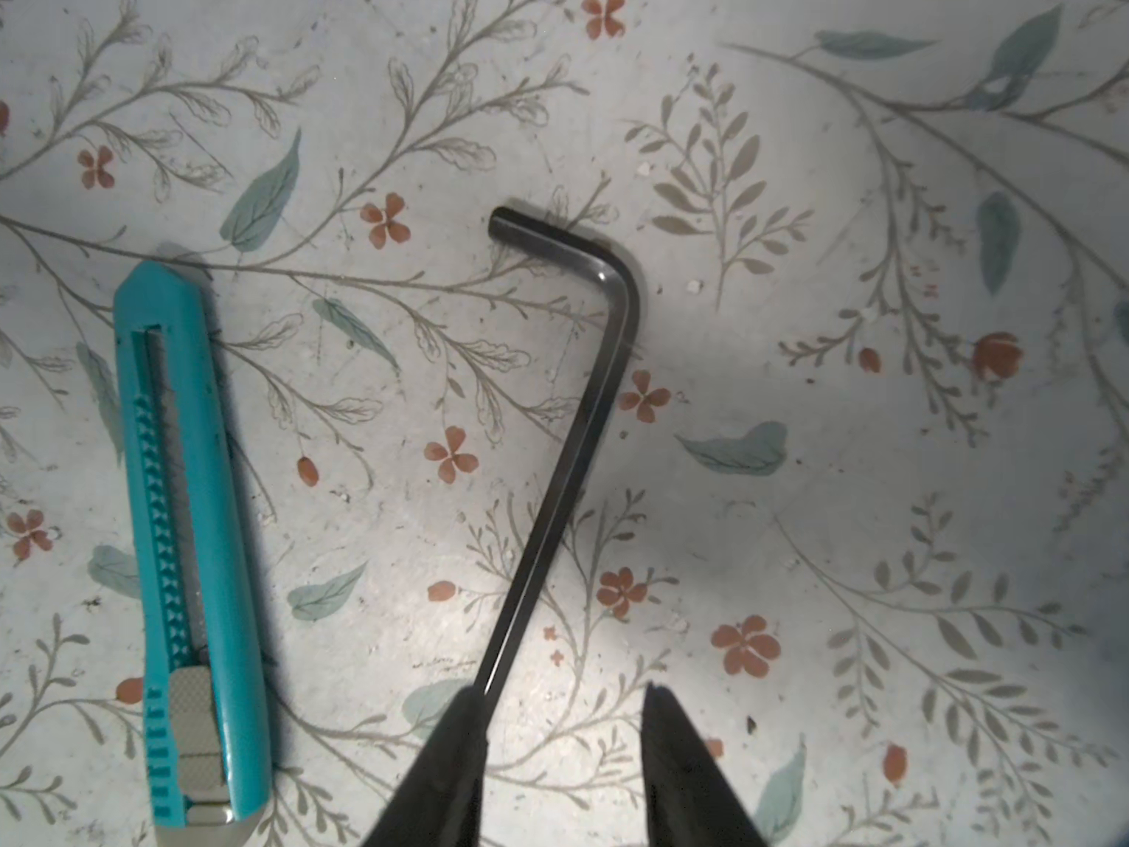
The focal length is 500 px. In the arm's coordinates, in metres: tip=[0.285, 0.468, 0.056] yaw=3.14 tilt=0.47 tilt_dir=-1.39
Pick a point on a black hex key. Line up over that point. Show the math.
Black hex key: pixel (574, 460)
Where the gripper would land: (576, 626)
Offset right in the image ≈ 0.000 m
Offset up in the image ≈ 0.043 m
Image right, in the arm's axes = (cos(yaw), sin(yaw)) = (cos(3.14), sin(3.14)) = (-1.000, 0.002)
Image up, in the arm's axes = (-sin(yaw), cos(yaw)) = (-0.002, -1.000)
Move = offset right * image right + offset up * image up = 0.000 * (-1.000, 0.002) + 0.043 * (-0.002, -1.000) = (0.000, -0.043) m
Target = tip + move = (0.285, 0.468) + (0.000, -0.043) = (0.285, 0.425) m
Length of the move = sqrt(0.000^2 + (-0.043)^2) = 0.043 m
Already lined up (within 0.02 m)? 0.043 >= 0.02, so no
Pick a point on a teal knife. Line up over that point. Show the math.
Teal knife: pixel (189, 537)
Where the gripper would land: (576, 626)
Offset right in the image ≈ -0.108 m
Offset up in the image ≈ 0.024 m
Image right, in the arm's axes = (cos(yaw), sin(yaw)) = (cos(3.14), sin(3.14)) = (-1.000, 0.002)
Image up, in the arm's axes = (-sin(yaw), cos(yaw)) = (-0.002, -1.000)
Move = offset right * image right + offset up * image up = -0.108 * (-1.000, 0.002) + 0.024 * (-0.002, -1.000) = (0.108, -0.024) m
Target = tip + move = (0.285, 0.468) + (0.108, -0.024) = (0.393, 0.444) m
Length of the move = sqrt(0.108^2 + (-0.024)^2) = 0.111 m
Already lined up (within 0.02 m)? 0.111 >= 0.02, so no
